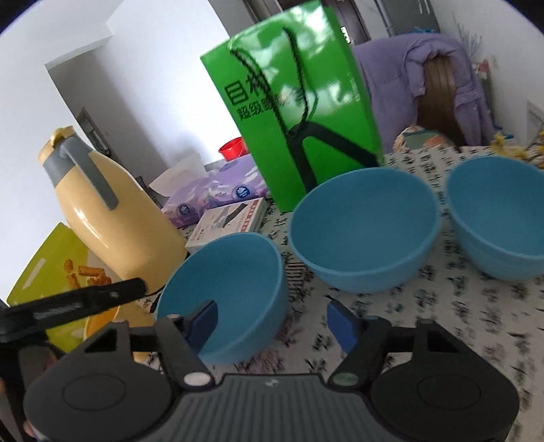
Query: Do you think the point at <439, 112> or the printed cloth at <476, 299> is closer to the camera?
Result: printed cloth at <476, 299>
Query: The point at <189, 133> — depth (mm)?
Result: 2813
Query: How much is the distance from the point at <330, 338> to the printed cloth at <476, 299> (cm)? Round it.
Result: 15
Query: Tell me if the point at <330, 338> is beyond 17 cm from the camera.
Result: Yes
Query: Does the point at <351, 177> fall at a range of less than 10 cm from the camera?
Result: No
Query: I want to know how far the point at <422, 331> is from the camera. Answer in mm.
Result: 75
